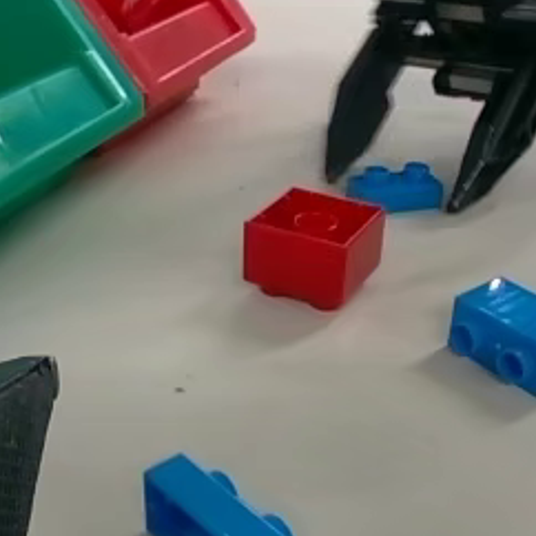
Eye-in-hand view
The breadth of the red block @ (315, 244) is about 4.1 centimeters.
The small blue block @ (413, 189) and the red block @ (315, 244) differ in depth, and the closer of them is the red block.
The distance separating the small blue block @ (413, 189) and the red block @ (315, 244) is roughly 7.2 centimeters.
